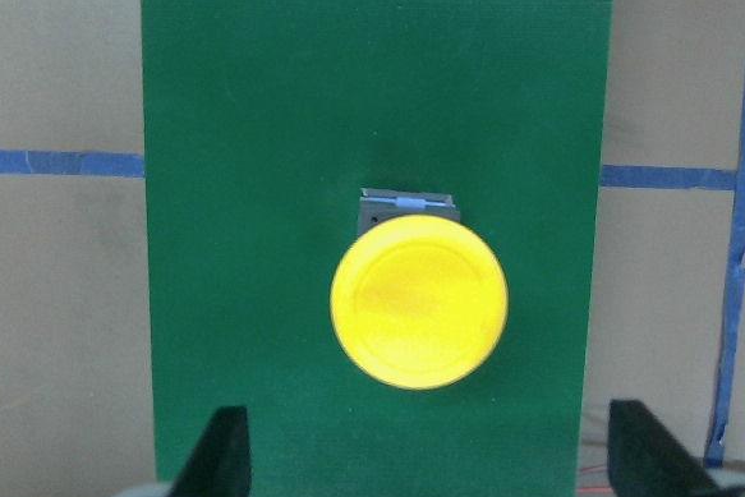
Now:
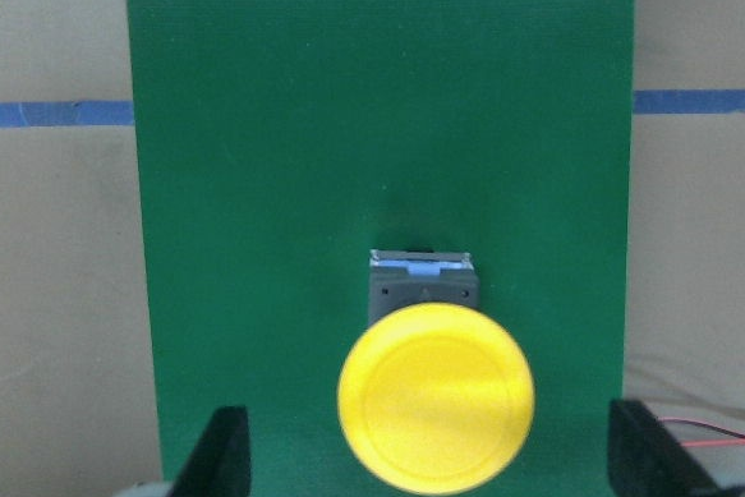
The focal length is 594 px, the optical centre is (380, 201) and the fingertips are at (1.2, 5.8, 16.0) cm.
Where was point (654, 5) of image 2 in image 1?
[626, 87]
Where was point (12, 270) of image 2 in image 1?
[10, 308]
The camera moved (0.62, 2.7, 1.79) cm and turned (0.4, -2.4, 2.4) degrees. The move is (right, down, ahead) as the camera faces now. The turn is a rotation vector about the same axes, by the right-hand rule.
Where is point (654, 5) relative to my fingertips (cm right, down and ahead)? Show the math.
Same point in image 1: (626, 87)
Lens distortion: small
Corrected for the turn = (626, 87) rotated by (-0.4, 2.4, -2.4) degrees = (650, 78)
Parallax in y = 78 - 5 = 73 px
Pixels from centre = 78 - 201 = -123 px
Depth = (focal length · move down - pixels from centre · move ahead) / parallax = (594 · 2.7 - (-123) · 1.79) / 73 = (1603.8 - (-220.17)) / 73 = 1823.97 / 73 = 25.0 cm
Right of the camera = (x - centre x) · depth / focal length = (654 - 380) · 25.0 / 594 = 11.5 cm
Down from the camera = (y - centre y) · depth / focal length = (5 - 201) · 25.0 / 594 = -8.2 cm
Offset = (right, down, depth) - fingertips = (11.5, -8.2, 25.0) - (1.2, 5.8, 16.0) = (10.3, -14.0, 9.0) cm
Between the fingers? no
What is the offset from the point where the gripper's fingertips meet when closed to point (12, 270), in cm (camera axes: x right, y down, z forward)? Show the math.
Same point in image 1: (10, 308)
Lens distortion: small
Corrected for the turn = (10, 308) rotated by (-0.4, 2.4, -2.4) degrees = (48, 324)
Parallax in y = 324 - 270 = 54 px
Pixels from centre = 324 - 201 = 123 px
Depth = (focal length · move down - pixels from centre · move ahead) / parallax = (594 · 2.7 - 123 · 1.79) / 54 = (1603.8 - 220.17) / 54 = 1383.63 / 54 = 25.6 cm
Right of the camera = (x - centre x) · depth / focal length = (12 - 380) · 25.6 / 594 = -15.9 cm
Down from the camera = (y - centre y) · depth / focal length = (270 - 201) · 25.6 / 594 = 3.0 cm
Offset = (right, down, depth) - fingertips = (-15.9, 3.0, 25.6) - (1.2, 5.8, 16.0) = (-17.1, -2.8, 9.6) cm
Between the fingers? no
